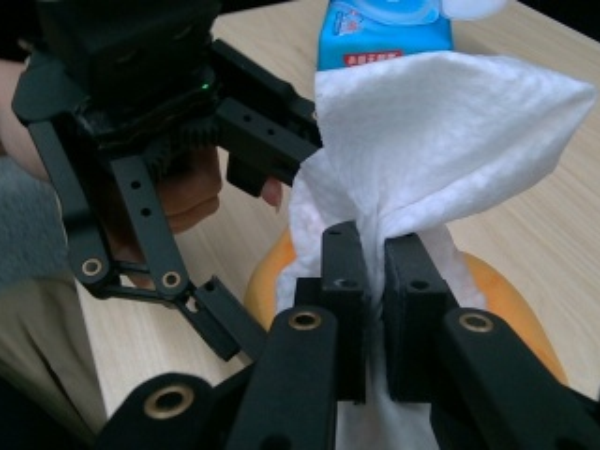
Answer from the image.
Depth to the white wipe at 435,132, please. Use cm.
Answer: roughly 9.6 cm
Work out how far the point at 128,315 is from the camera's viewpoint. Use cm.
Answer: roughly 24.7 cm
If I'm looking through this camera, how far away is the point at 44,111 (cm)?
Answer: roughly 13.6 cm
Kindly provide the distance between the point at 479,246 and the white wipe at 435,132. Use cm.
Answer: roughly 20.7 cm
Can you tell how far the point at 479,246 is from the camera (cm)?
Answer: roughly 27.6 cm
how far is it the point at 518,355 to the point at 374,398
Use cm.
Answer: roughly 3.4 cm
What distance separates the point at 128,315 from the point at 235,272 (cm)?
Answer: roughly 6.7 cm
